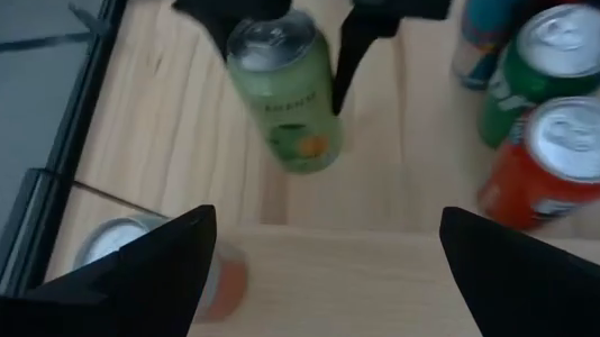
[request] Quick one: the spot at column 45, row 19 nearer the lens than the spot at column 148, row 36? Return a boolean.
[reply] false
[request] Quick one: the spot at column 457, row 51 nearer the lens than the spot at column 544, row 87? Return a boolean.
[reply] false
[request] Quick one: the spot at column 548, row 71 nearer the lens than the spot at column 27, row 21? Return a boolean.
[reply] true
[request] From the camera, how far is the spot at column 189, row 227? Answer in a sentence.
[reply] The depth is 8.7 cm.
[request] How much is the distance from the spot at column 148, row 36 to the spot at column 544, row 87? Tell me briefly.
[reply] Estimated: 47.2 cm.
